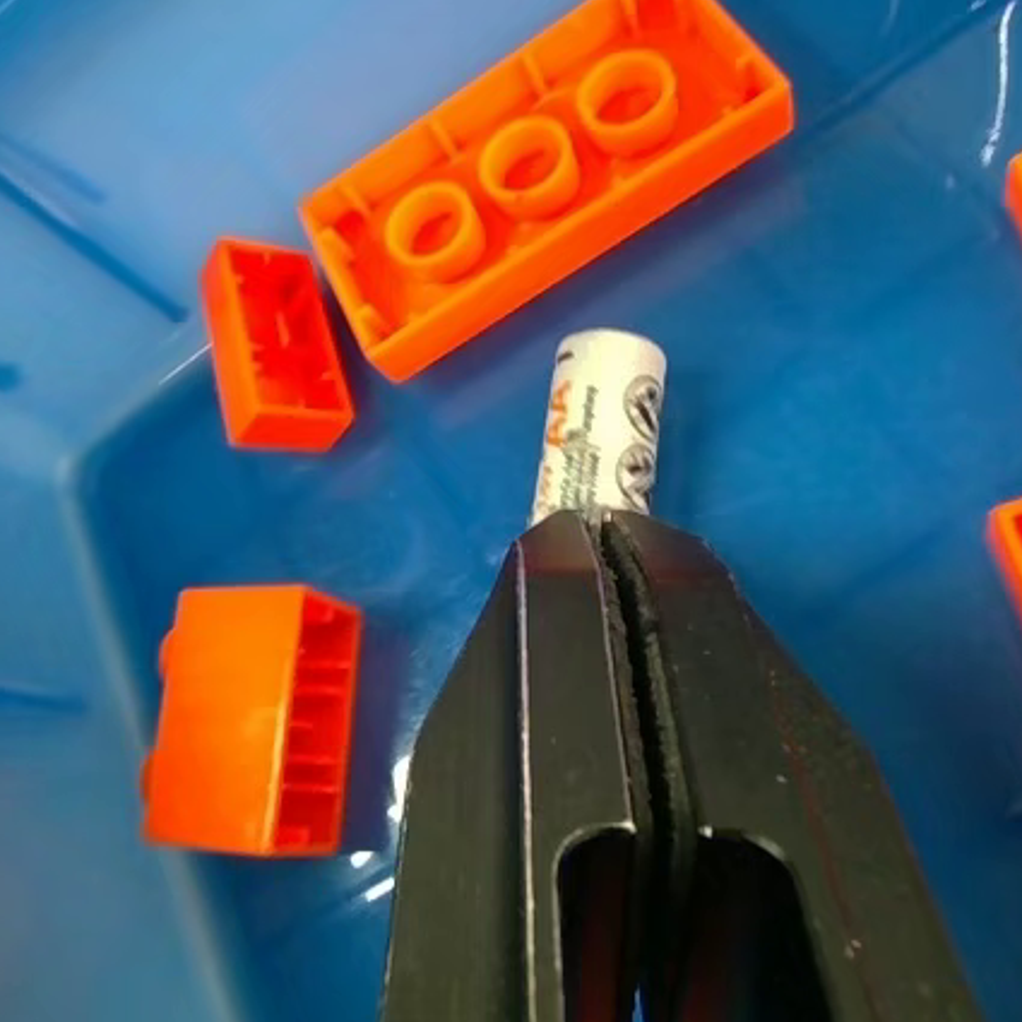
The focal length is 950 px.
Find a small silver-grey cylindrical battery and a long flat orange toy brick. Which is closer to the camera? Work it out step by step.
Small silver-grey cylindrical battery: pixel (599, 434), depth ~ 11.1 cm
Long flat orange toy brick: pixel (547, 155), depth ~ 13.2 cm
Comparison: 11.1 < 13.2
Closer to the camera: small silver-grey cylindrical battery
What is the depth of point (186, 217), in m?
0.138
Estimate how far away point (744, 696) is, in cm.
6.5
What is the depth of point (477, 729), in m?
0.066
